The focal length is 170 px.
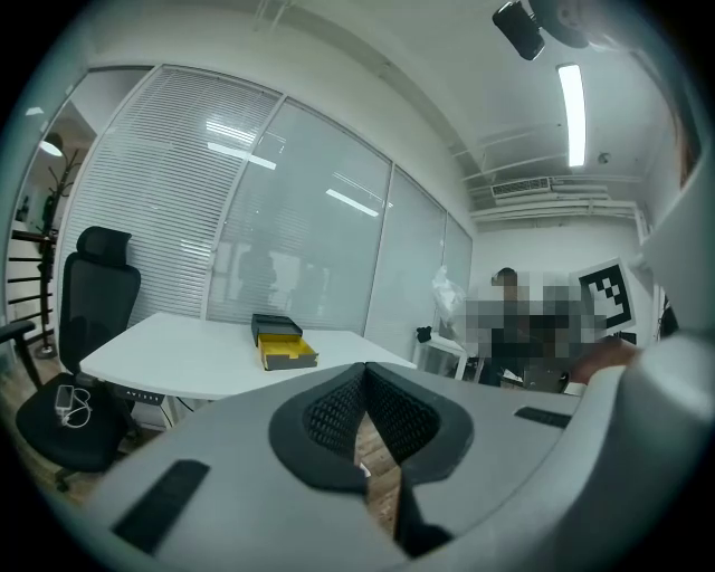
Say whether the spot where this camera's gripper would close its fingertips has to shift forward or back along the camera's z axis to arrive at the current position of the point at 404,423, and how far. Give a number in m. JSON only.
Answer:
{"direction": "back", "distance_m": 0.043}

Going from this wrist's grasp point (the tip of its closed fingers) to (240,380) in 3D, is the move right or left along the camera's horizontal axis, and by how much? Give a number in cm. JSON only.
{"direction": "left", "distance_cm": 33.3}

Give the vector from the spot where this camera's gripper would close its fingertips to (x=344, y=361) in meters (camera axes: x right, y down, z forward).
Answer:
(-0.069, 0.277, 0.568)

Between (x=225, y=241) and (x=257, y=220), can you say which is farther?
(x=257, y=220)

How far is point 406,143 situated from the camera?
1444 millimetres

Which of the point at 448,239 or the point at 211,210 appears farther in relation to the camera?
the point at 448,239

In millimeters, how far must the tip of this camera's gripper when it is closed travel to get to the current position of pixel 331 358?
644

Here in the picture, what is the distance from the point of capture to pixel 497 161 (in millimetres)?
1840

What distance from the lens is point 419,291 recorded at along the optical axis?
1700 mm

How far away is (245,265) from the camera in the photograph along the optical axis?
2.628 ft

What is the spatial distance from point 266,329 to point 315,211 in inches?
29.29

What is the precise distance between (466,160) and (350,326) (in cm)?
313.7

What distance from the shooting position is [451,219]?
2078 millimetres

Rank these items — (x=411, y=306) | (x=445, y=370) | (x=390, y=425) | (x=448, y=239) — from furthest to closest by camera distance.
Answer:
(x=445, y=370), (x=448, y=239), (x=411, y=306), (x=390, y=425)

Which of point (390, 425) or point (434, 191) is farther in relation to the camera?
point (434, 191)

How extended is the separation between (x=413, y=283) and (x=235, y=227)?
1.515 meters

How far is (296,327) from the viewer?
0.801 meters

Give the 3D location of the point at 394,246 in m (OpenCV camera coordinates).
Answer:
(0.313, -0.328, 1.434)

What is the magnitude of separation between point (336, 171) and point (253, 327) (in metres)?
1.115

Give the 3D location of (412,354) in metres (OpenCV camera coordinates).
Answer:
(0.593, 0.784, 1.734)

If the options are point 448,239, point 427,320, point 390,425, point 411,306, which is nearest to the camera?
point 390,425

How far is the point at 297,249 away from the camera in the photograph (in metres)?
0.962

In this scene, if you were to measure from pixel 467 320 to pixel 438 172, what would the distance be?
2.400 m

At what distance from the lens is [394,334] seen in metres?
1.521

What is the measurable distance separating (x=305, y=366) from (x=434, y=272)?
1.727 m

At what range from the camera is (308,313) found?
103.3cm

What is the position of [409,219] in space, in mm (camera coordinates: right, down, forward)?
(486, -621, 1532)
